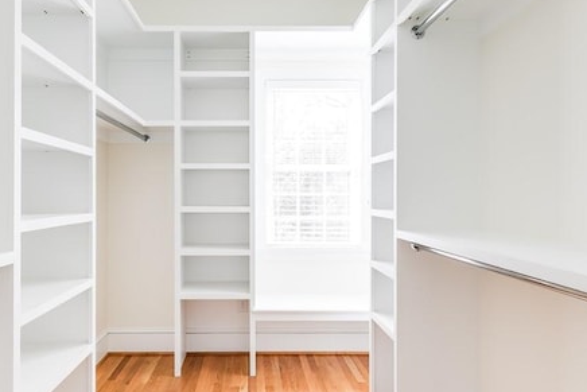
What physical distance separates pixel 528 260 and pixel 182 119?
2.52 m

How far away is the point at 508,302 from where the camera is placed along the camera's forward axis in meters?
1.96

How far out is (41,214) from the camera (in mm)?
1783

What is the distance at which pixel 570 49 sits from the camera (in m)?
1.65

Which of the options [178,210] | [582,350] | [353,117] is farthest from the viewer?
[353,117]

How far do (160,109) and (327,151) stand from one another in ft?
4.46

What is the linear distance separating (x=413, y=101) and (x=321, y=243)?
1.87 metres

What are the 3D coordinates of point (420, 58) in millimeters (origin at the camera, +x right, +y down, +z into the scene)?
(559, -612, 2156)

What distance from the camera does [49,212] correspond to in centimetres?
185

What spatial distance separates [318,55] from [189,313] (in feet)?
7.12

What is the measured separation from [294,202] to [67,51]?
88.8 inches

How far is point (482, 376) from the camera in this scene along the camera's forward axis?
2.15 metres

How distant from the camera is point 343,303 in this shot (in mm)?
3384

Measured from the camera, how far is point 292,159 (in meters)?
3.84

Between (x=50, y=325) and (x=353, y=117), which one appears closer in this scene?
(x=50, y=325)

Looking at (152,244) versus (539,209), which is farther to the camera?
(152,244)

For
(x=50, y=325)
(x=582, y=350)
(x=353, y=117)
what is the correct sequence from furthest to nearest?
(x=353, y=117)
(x=50, y=325)
(x=582, y=350)

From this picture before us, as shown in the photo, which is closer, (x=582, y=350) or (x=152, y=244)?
(x=582, y=350)

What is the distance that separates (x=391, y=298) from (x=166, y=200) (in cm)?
171

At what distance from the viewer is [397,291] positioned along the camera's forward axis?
2.16 m

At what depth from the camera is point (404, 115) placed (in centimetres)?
215

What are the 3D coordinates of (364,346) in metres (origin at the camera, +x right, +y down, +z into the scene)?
(0.51, 1.10, 3.52)

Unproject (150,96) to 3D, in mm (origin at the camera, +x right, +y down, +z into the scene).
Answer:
(-1048, -726, 3346)
